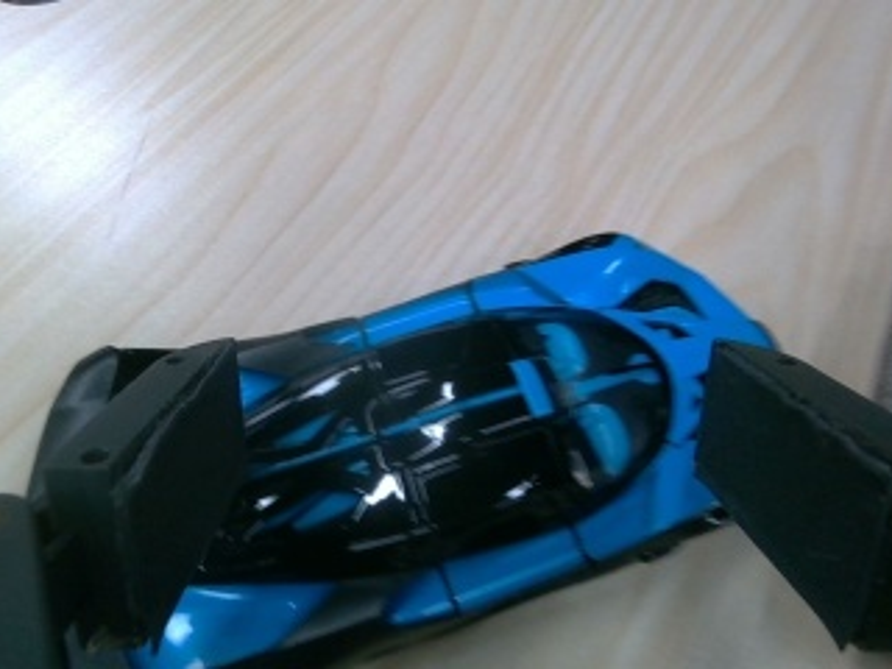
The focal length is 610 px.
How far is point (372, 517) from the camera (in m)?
0.105
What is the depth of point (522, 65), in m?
0.201
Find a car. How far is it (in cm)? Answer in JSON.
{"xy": [472, 419], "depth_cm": 11.2}
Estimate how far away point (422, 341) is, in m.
0.123
